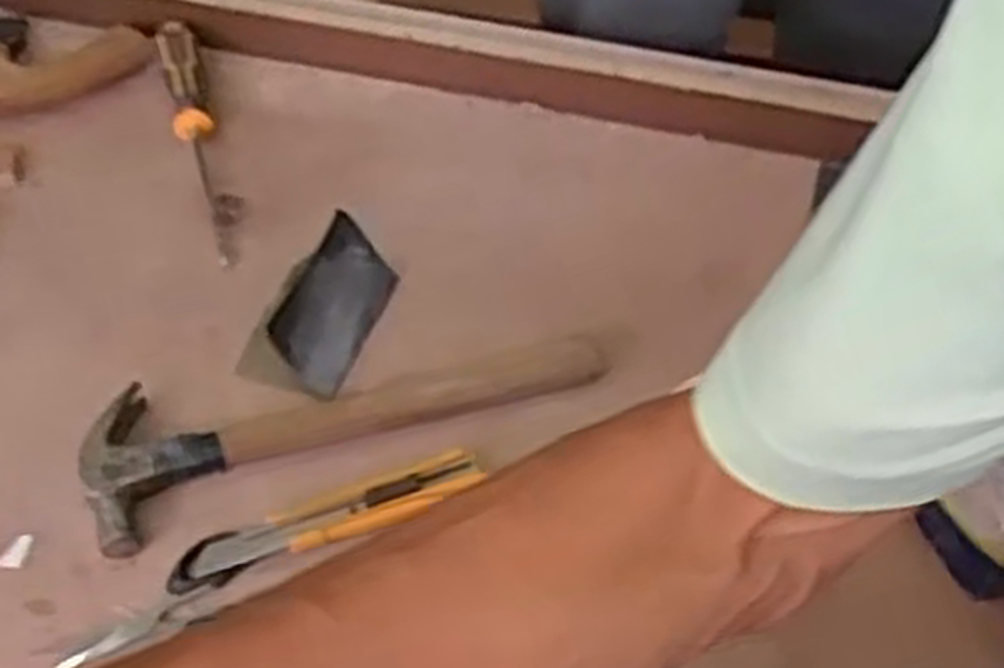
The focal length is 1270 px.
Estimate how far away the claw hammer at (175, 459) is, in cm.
79.3
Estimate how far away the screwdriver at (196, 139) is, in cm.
93.0
